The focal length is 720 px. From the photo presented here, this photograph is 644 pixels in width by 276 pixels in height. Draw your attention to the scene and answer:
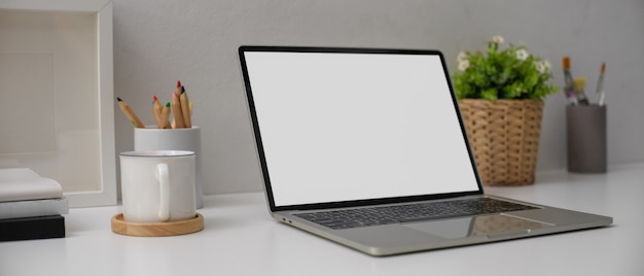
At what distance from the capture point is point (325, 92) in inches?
42.3

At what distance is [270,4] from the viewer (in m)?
1.26

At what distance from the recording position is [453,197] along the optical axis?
1096mm

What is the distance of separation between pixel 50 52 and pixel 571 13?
1082mm

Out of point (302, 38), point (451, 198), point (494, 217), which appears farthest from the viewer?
point (302, 38)

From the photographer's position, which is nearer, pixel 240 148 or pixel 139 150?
pixel 139 150

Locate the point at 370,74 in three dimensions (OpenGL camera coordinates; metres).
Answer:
(0.08, 0.10, -1.12)

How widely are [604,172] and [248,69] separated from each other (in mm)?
850

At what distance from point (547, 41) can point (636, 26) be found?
28 cm

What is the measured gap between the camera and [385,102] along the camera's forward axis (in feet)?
3.67

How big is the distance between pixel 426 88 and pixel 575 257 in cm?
48

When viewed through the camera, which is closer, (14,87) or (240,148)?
(14,87)

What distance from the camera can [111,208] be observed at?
3.51 ft

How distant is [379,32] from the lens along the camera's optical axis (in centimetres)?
135

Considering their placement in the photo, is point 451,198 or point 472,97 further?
point 472,97

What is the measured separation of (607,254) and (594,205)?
36cm

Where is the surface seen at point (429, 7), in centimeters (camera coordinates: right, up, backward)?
(21, 25, -140)

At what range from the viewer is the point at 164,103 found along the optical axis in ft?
3.88

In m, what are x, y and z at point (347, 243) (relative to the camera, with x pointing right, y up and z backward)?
(0.03, -0.11, -0.77)

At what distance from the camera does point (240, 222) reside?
958 millimetres

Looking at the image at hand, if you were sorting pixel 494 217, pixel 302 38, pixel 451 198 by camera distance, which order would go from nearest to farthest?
pixel 494 217, pixel 451 198, pixel 302 38

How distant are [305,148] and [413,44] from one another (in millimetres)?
464

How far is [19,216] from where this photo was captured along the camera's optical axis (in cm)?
82
